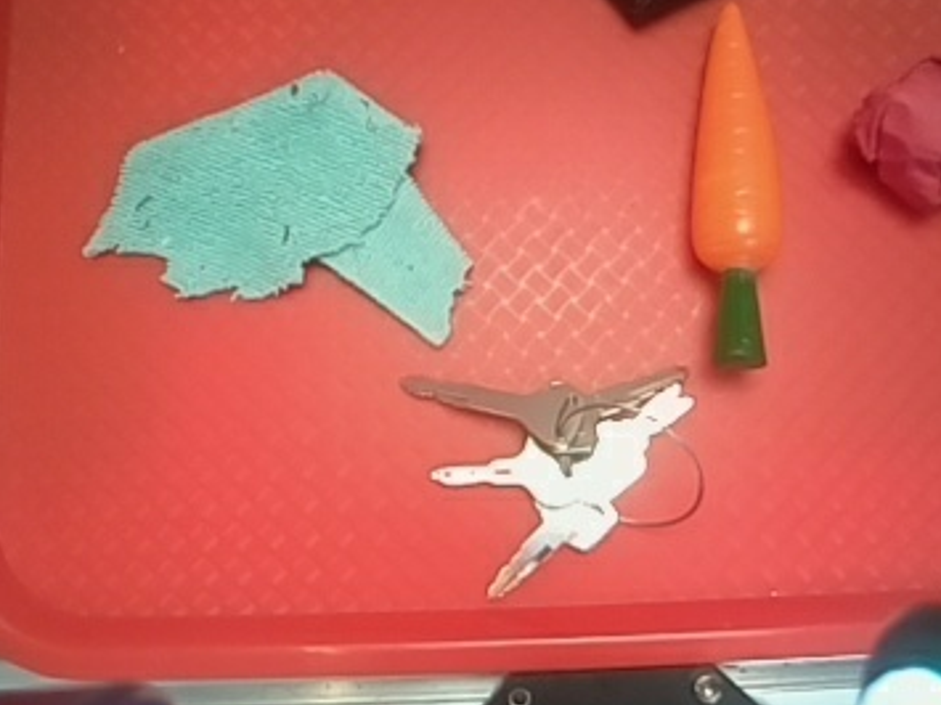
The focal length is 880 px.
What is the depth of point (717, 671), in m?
0.269
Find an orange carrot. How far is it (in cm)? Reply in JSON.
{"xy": [735, 170], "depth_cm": 27.4}
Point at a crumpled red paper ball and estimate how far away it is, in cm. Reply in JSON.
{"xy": [931, 131], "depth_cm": 26.7}
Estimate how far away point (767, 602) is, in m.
0.285
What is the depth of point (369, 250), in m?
0.288
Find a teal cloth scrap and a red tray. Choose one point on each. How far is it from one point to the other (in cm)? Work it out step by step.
Teal cloth scrap: at (290, 208), depth ≈ 28.6 cm
Red tray: at (218, 560), depth ≈ 28.4 cm
Offset in the image plane ≈ 11.8 cm
Depth offset = 28.6 - 28.4 = 0.2 cm
Total distance = sqrt(offset in the image plane^2 + depth offset^2) = sqrt(11.8^2 + 0.2^2) = 11.8 cm
